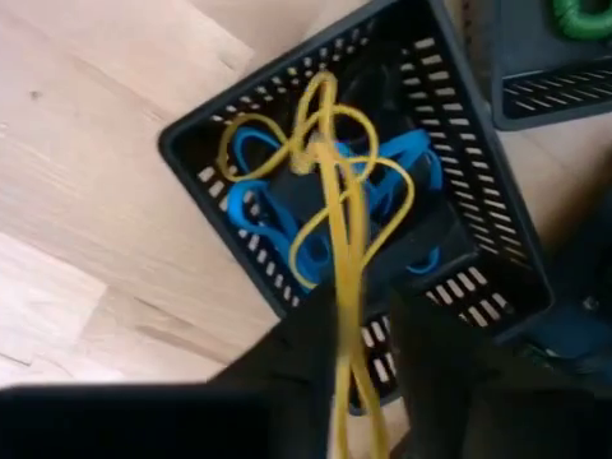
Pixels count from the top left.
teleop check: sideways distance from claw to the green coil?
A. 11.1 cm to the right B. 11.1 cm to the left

A. 11.1 cm to the right

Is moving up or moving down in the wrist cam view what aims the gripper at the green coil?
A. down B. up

B. up

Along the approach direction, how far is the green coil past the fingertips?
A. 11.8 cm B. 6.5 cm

A. 11.8 cm

